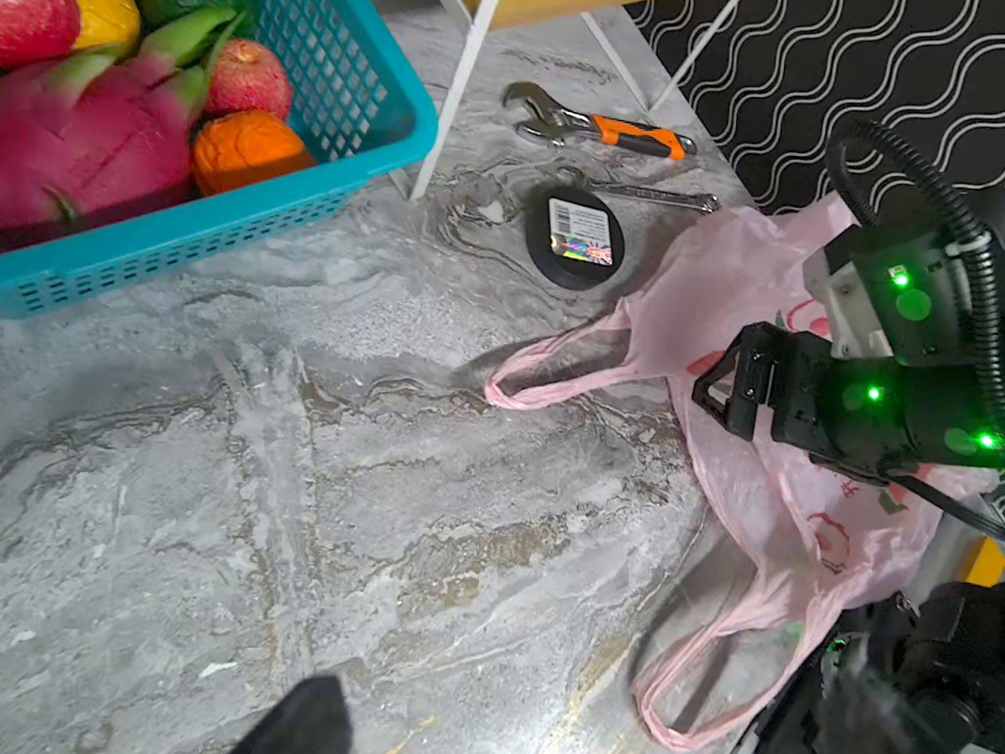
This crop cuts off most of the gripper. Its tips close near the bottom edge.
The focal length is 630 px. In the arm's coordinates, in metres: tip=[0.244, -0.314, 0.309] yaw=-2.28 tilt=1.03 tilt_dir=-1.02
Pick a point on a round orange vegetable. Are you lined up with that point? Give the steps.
Round orange vegetable: at (245, 148)
Where the gripper would land if lowered straight down: (320, 715)
Error right in the image ~ -0.095 m
Error up in the image ~ 0.260 m
Image right, in the arm's axes = (cos(yaw), sin(yaw)) = (cos(-2.28), sin(-2.28)) = (-0.651, -0.759)
Image up, in the arm's axes = (-sin(yaw), cos(yaw)) = (0.759, -0.651)
Move = error right * image right + error up * image up = -0.095 * (-0.651, -0.759) + 0.260 * (0.759, -0.651) = (0.259, -0.097) m
New position = tip + move = (0.244, -0.314) + (0.259, -0.097) = (0.503, -0.411) m
Length of the move = sqrt(0.259**2 + (-0.097)**2) = 0.277 m
Lined up (within 0.02 m)? 0.277 >= 0.02, so no
